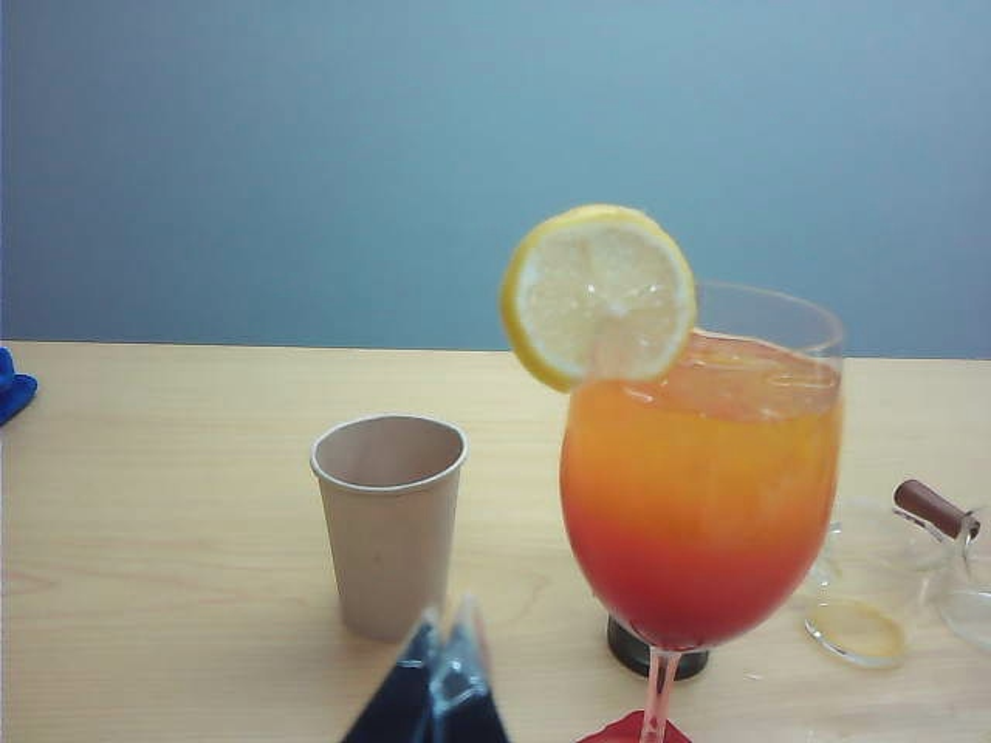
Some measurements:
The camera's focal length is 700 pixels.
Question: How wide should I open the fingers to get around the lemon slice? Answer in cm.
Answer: 5.3 cm.

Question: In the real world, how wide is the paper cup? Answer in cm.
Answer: 6.4 cm.

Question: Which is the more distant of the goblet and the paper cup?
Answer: The paper cup.

